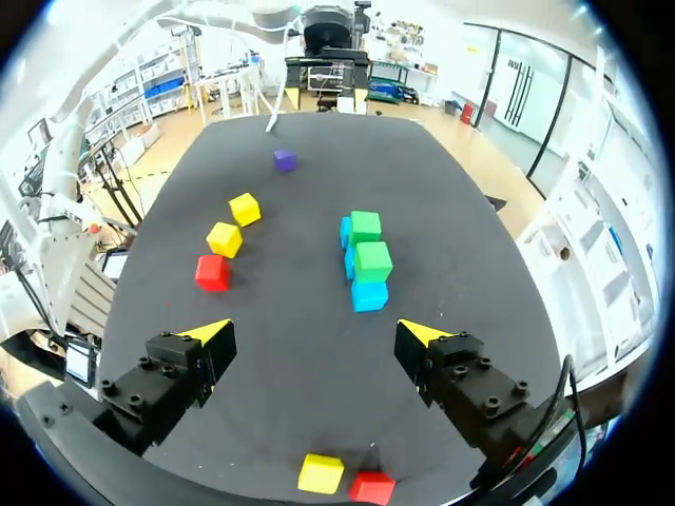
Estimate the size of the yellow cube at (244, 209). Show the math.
Real size ≈ 3.7 cm
Edge pixels: (233, 215), (258, 203)
Size in pixels = √((258 − 233)² + (215 − 203)²) = 28 px
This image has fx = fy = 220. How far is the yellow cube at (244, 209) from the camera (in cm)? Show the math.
Depth = focal length × real size / size in pixels = 220 × 3.7 / 28 = 29.1 cm
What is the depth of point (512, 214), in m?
1.58
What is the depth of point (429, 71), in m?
2.95
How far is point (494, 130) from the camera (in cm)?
288.0
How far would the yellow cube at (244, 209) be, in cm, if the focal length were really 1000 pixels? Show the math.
Depth = focal length × real size / size in pixels = 1000 × 3.7 / 28 = 132.1 cm
